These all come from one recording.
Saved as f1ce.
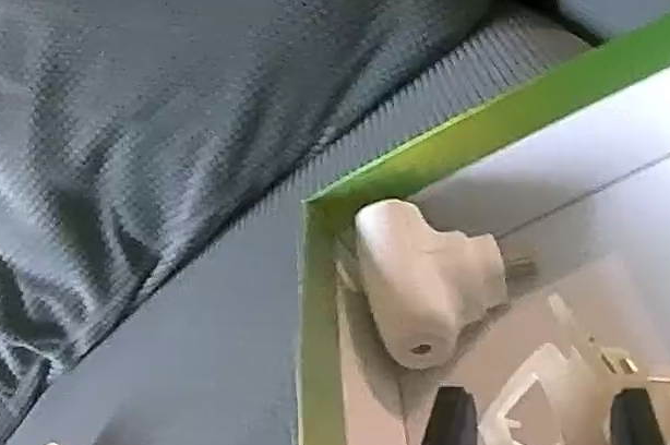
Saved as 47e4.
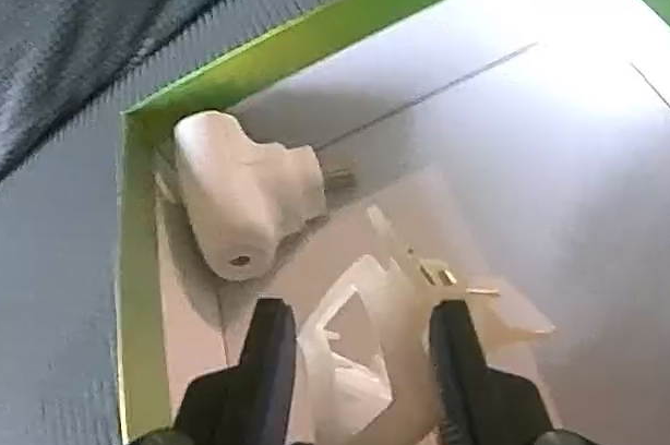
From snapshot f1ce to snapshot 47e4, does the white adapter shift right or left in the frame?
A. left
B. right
A
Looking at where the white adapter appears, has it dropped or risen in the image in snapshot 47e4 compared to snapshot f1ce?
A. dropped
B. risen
B
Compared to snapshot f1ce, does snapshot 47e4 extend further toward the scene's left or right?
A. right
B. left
A
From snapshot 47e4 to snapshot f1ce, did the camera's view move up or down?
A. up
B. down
A
